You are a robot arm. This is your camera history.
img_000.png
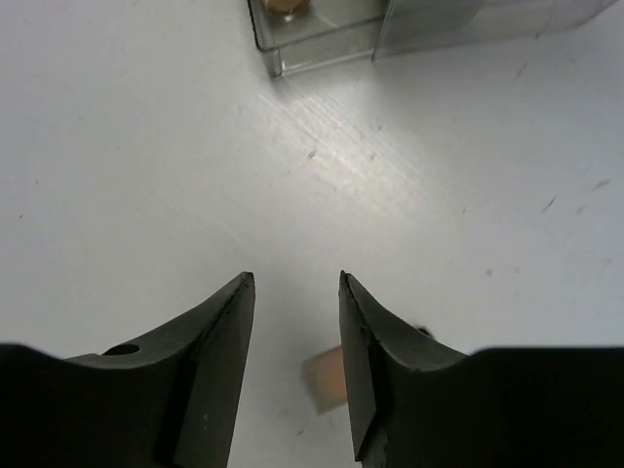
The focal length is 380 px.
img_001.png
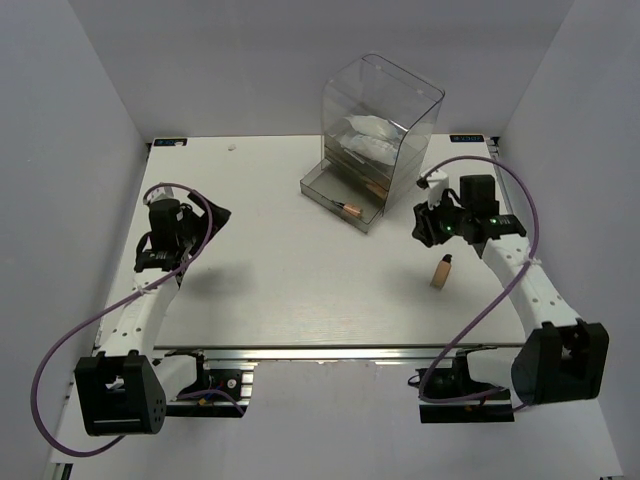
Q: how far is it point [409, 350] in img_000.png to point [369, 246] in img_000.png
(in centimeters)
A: 22.3
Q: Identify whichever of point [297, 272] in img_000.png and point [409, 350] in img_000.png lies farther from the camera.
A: point [297, 272] in img_000.png
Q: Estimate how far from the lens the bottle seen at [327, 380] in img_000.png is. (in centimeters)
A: 27.6
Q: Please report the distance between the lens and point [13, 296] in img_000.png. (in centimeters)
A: 30.5
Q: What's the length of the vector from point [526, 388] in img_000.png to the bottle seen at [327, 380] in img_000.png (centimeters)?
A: 26.0
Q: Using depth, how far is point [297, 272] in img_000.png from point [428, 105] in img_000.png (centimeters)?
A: 16.3
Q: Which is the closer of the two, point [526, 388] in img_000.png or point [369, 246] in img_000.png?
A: point [526, 388] in img_000.png
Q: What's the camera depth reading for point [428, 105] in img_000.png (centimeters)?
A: 29.0
